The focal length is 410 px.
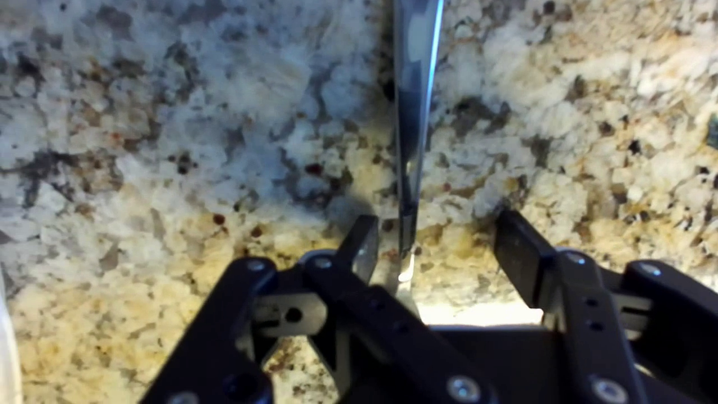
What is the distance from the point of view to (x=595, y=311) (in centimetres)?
9.3

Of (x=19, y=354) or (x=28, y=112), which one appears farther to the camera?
(x=19, y=354)

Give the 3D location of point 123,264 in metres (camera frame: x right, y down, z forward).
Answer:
(-0.091, 0.023, 0.157)

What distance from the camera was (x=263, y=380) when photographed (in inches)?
3.19

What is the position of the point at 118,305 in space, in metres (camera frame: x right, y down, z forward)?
(-0.095, 0.040, 0.162)

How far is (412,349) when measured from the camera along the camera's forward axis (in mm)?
79

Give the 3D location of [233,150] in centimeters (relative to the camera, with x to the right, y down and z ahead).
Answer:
(-4.6, -1.9, 14.9)

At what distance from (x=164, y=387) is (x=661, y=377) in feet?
0.397

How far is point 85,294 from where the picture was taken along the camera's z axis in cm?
15.9

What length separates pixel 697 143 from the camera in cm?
16.7

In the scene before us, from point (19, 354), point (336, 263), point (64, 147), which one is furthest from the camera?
point (19, 354)

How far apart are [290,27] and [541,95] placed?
0.309 feet

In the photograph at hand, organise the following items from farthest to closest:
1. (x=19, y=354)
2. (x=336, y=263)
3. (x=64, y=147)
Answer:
(x=19, y=354) → (x=64, y=147) → (x=336, y=263)

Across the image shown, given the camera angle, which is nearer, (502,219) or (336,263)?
(336,263)

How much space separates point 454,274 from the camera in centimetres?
17.4

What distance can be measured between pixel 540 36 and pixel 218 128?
0.120 metres

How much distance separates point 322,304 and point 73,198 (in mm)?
102

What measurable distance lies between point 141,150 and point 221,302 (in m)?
0.075

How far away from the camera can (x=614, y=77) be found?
0.155m

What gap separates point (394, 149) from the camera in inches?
6.09

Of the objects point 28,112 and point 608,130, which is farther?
point 608,130

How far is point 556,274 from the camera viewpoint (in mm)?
115
